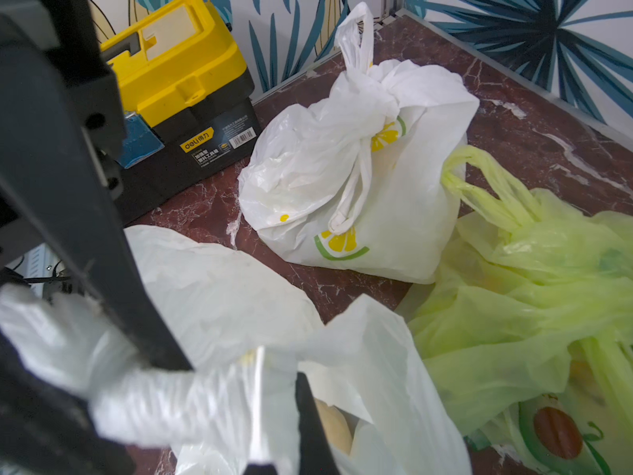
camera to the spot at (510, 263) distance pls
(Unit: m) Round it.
0.20m
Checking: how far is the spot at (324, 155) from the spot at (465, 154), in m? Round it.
0.13m
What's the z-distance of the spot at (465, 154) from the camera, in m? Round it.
0.25m
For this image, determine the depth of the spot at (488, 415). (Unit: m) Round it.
0.20m
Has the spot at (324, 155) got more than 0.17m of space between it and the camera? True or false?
True
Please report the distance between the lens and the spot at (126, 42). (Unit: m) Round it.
0.34m
